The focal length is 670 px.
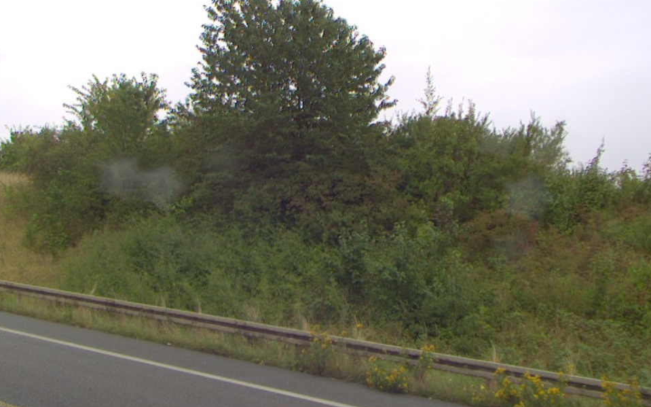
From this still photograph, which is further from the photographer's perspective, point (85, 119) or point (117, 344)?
point (85, 119)

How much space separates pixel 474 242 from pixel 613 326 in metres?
4.97

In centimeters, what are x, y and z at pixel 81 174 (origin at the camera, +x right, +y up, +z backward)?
(-1055, 124, -2860)

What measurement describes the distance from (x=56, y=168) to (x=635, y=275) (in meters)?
24.3

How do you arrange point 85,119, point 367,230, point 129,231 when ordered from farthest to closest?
point 85,119, point 129,231, point 367,230

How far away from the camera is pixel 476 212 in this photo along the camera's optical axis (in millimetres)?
22859

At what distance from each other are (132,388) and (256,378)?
3.09 metres

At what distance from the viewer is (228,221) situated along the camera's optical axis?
76.1 feet

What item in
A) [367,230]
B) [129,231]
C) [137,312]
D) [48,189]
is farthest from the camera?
[48,189]

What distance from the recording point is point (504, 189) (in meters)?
21.0

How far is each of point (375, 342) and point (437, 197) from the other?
755 centimetres

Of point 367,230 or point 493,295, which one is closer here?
point 493,295

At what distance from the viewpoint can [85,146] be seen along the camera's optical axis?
29.2 meters

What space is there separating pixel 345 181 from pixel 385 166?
6.88ft

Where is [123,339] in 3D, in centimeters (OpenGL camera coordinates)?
(-449, -288, -1437)

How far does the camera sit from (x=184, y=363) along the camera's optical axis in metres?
11.7

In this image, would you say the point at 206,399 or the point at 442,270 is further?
the point at 442,270

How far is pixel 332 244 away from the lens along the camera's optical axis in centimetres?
2269

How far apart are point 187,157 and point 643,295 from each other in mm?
15964

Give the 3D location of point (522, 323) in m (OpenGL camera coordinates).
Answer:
(4.65, -2.75, -16.11)

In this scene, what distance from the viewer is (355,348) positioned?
43.5 feet

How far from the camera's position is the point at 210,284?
19832mm

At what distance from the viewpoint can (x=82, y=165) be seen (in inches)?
1076
